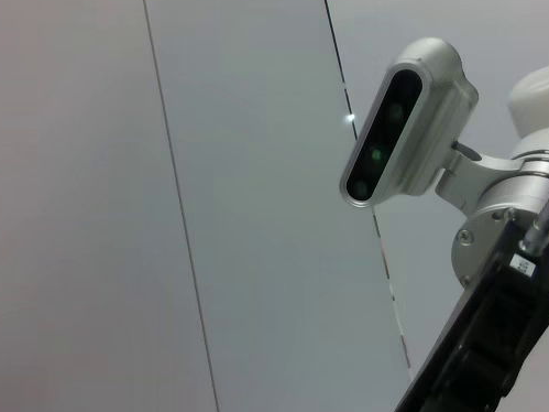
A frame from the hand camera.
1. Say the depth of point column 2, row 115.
The depth is 48.1 cm.
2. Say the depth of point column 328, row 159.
The depth is 86.3 cm.
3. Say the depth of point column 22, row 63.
The depth is 50.7 cm.
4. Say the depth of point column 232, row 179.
The depth is 69.2 cm.
